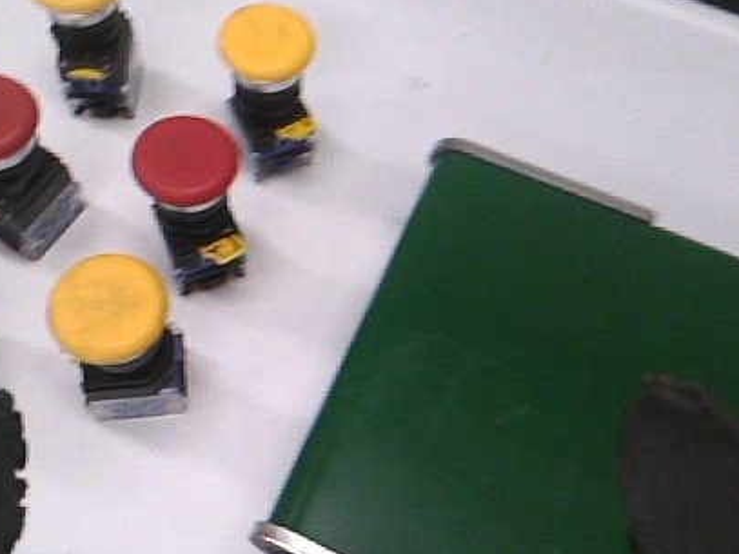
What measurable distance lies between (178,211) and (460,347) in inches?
4.34

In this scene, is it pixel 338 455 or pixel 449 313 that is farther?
pixel 449 313

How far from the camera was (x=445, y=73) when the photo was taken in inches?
16.95

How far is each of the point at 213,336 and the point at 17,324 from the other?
0.257 feet

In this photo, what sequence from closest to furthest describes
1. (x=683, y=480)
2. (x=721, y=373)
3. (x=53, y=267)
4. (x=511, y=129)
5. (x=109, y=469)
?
1. (x=683, y=480)
2. (x=721, y=373)
3. (x=109, y=469)
4. (x=53, y=267)
5. (x=511, y=129)

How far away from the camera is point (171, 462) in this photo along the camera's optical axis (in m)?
0.332

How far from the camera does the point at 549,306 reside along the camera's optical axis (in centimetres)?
30.2

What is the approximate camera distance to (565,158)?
41.2 cm

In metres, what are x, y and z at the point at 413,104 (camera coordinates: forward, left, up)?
(0.420, -0.021, 0.082)

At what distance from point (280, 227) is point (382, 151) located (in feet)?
0.202

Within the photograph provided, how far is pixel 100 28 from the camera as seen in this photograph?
35.7cm

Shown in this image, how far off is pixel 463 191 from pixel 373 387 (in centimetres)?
8.2

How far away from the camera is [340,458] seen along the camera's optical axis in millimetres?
270

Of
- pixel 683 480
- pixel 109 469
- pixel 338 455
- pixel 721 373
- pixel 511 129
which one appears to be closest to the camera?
pixel 683 480

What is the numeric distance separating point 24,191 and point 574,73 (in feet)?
0.859

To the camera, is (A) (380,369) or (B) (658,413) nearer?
(B) (658,413)

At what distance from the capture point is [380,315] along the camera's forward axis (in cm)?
29.5

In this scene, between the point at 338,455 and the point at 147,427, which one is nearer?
the point at 338,455

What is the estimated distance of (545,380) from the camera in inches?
11.39

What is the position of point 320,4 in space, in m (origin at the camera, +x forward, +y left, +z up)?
(0.446, 0.025, 0.138)

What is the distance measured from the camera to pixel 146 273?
0.937 ft

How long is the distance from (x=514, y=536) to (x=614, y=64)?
0.867 ft

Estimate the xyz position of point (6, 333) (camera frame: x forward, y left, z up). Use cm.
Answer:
(34.9, 14.4, -2.2)
